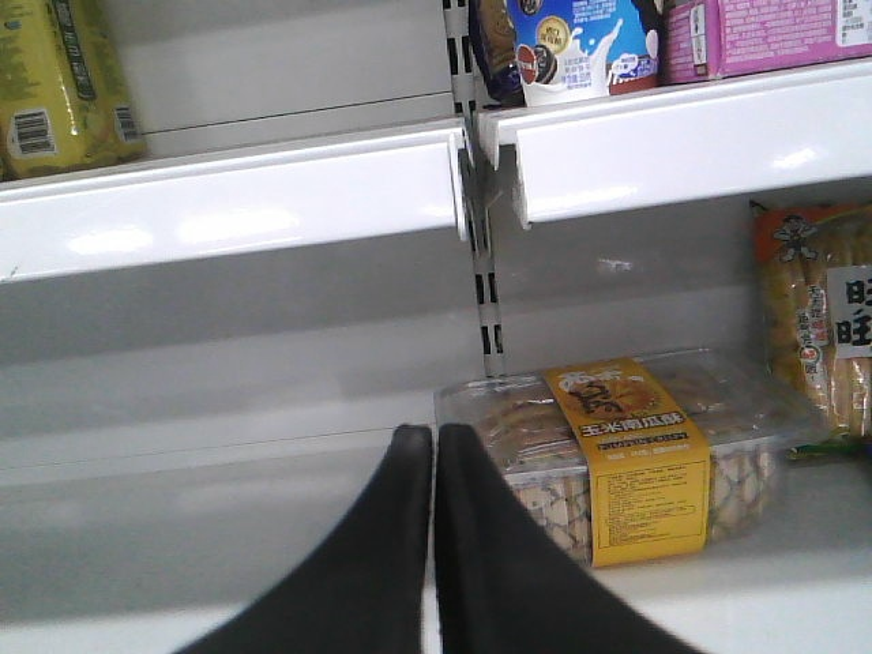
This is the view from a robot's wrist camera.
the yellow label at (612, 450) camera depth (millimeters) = 433
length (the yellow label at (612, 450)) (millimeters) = 159
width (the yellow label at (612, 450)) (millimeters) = 81
